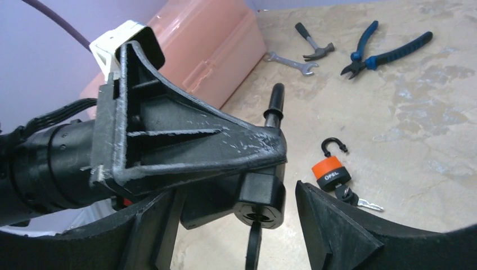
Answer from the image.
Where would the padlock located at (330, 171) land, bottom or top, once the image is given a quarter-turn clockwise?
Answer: Bottom
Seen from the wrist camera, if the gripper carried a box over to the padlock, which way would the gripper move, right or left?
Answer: Right
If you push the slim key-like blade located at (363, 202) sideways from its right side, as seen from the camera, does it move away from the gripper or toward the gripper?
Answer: Toward the gripper
